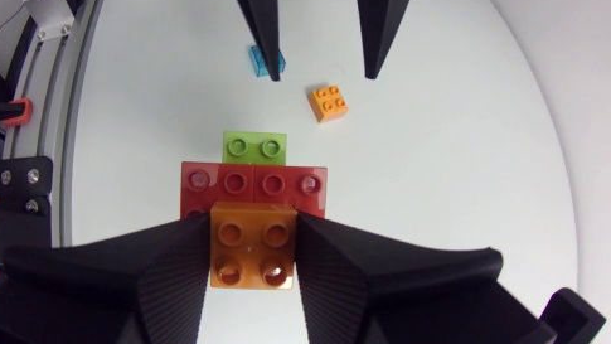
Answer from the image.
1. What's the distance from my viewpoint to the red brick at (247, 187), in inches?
It's roughly 4.8 in from the lens.
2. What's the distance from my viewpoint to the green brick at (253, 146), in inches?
It's roughly 5.6 in from the lens.
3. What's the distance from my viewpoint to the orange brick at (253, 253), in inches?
It's roughly 4.1 in from the lens.
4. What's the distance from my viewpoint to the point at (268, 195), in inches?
It's roughly 4.8 in from the lens.
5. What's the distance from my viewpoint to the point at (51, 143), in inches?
It's roughly 7.4 in from the lens.
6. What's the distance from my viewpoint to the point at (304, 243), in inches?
It's roughly 3.6 in from the lens.
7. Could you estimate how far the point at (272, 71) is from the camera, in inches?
It's 6.3 in away.
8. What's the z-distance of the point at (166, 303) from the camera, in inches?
Its depth is about 2.1 in.
